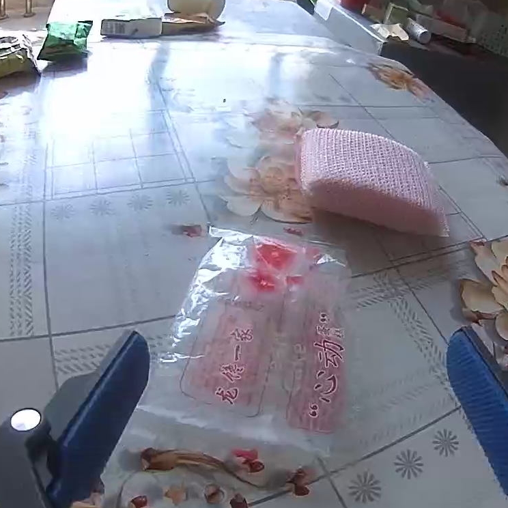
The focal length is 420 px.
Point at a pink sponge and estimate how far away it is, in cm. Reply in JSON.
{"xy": [369, 179], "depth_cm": 26.5}
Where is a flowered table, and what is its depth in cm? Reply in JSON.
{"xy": [24, 268], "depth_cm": 18.7}
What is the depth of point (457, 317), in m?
0.242
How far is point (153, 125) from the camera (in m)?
0.308
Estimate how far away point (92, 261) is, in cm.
20.5
